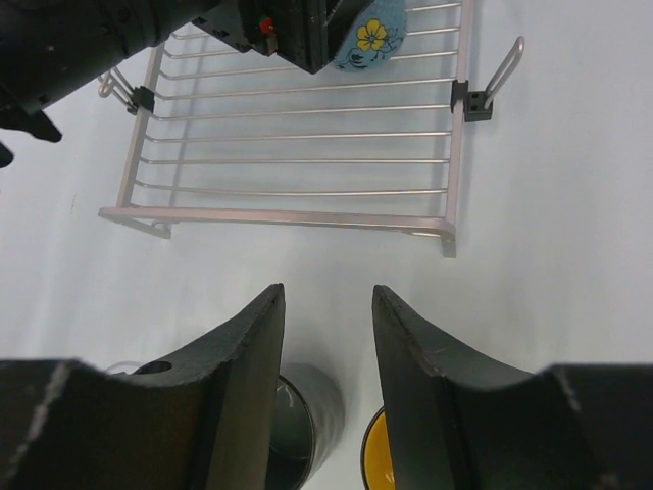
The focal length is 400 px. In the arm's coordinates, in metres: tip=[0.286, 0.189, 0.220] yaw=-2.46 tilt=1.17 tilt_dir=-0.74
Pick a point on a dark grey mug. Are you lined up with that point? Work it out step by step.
Dark grey mug: pixel (309, 410)
Spot straight below the gripper: (411, 323)
Offset right in the image ≈ -0.057 m
Offset up in the image ≈ -0.059 m
Image right, in the arm's axes = (cos(yaw), sin(yaw)) = (cos(-2.46), sin(-2.46)) = (-0.777, -0.630)
Image up, in the arm's axes = (-sin(yaw), cos(yaw)) = (0.630, -0.777)
Move = offset right · image right + offset up · image up = -0.057 · (-0.777, -0.630) + (-0.059) · (0.630, -0.777) = (0.007, 0.082) m
New position = tip + move = (0.286, 0.189) + (0.007, 0.082) = (0.293, 0.271) m
Length of the move = √(0.007² + 0.082²) = 0.082 m
Lined up (within 0.02 m)? 0.082 ≥ 0.02, so no
